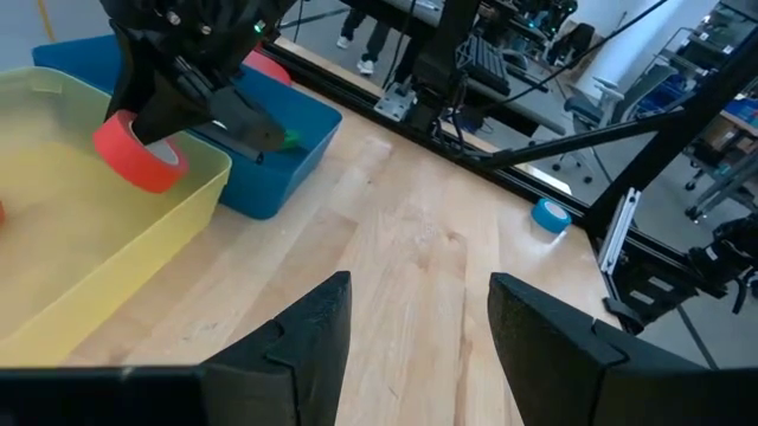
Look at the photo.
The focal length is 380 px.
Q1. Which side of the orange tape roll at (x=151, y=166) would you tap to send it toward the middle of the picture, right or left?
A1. Left.

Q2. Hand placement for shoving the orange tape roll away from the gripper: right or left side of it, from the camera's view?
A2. Right.

